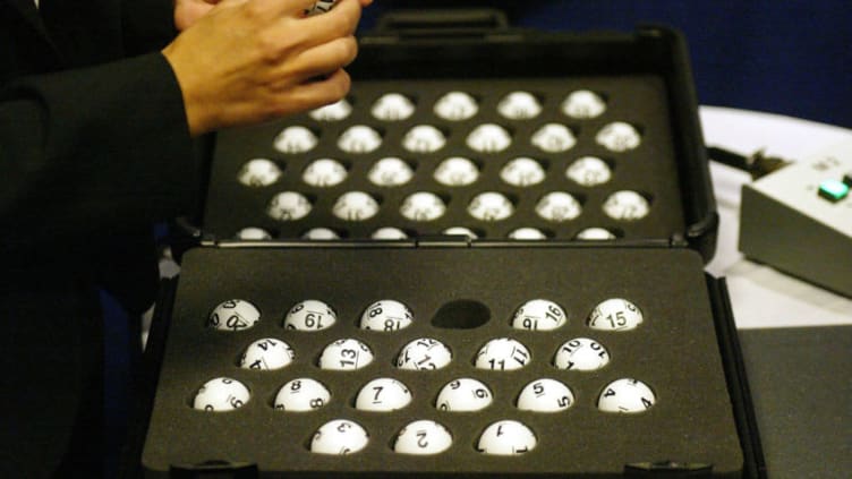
How far away does the spot at x=74, y=190 sit from the point where this was shot? [m] Just the number.
1.16

Estimate depth: the spot at x=7, y=0. [m] Just the number.
1.26

what is distance of the white lottery ball near x=463, y=395 to the camera
[m] Just the number.
1.24

